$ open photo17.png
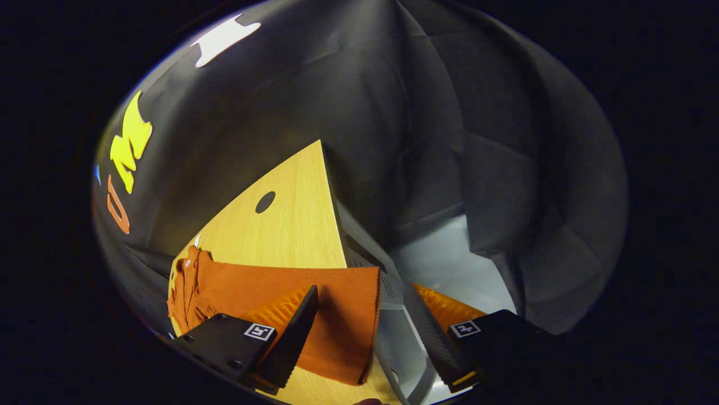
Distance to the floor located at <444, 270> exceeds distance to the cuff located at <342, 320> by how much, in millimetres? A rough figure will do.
Looks like 655 mm.

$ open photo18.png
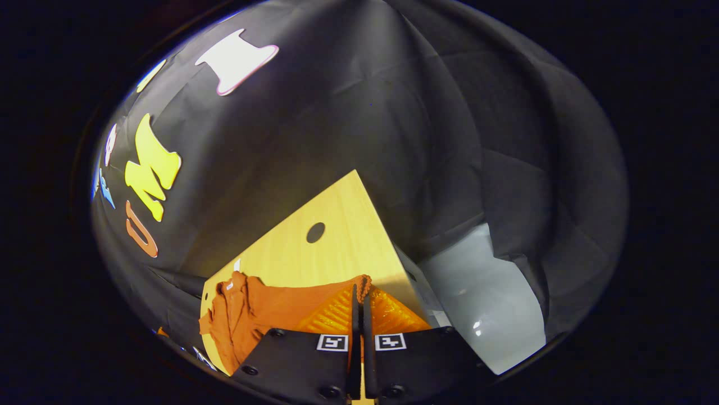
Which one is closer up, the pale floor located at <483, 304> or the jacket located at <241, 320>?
Going with the jacket.

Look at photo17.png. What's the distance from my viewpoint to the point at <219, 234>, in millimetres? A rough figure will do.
347 mm.

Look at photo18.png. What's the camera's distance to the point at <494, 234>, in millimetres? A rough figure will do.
Close to 654 mm.

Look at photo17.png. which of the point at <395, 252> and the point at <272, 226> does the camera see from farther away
That's the point at <395, 252>.

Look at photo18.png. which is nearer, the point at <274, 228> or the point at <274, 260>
The point at <274, 260>, I think.

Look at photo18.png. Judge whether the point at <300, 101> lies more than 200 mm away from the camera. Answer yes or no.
Yes

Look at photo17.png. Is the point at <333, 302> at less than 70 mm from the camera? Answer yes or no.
No

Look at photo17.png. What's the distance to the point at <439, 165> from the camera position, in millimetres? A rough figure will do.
571 mm from the camera.

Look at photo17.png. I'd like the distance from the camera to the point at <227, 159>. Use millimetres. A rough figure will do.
It's about 358 mm away.

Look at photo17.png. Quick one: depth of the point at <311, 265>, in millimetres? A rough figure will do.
Its depth is about 179 mm.

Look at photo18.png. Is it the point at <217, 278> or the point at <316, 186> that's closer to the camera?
the point at <316, 186>

